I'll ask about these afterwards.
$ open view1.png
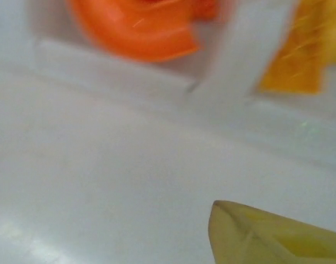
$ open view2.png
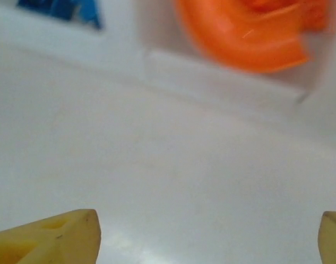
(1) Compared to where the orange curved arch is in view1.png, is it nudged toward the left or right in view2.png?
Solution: right
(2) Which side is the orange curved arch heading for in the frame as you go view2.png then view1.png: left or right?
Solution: left
